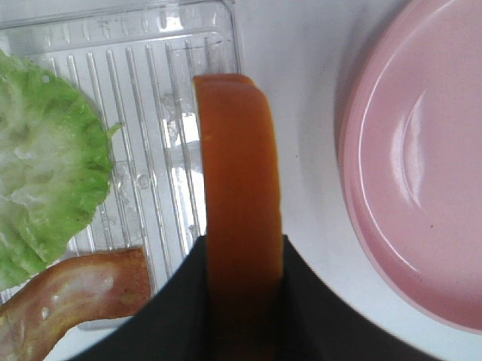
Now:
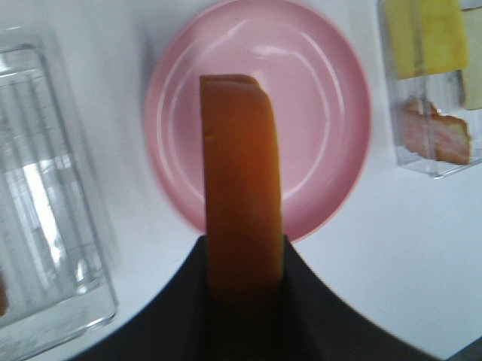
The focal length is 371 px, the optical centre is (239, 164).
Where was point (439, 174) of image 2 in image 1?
out of view
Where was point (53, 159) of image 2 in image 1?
hidden
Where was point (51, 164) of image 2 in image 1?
hidden
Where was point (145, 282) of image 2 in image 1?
hidden
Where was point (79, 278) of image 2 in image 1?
hidden
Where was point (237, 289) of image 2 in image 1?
moved
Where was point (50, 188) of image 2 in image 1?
hidden
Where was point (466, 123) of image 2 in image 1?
out of view
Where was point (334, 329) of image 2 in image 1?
on the gripper
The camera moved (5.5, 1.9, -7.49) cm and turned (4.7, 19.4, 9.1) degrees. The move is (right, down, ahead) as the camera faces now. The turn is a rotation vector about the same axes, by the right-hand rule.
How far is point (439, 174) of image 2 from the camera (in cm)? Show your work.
Same point in image 1: out of view, so can't triangulate
Estimated depth ~ 36.0 cm
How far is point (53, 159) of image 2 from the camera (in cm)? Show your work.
Same point in image 1: hidden, so can't triangulate
Estimated depth ~ 28.1 cm
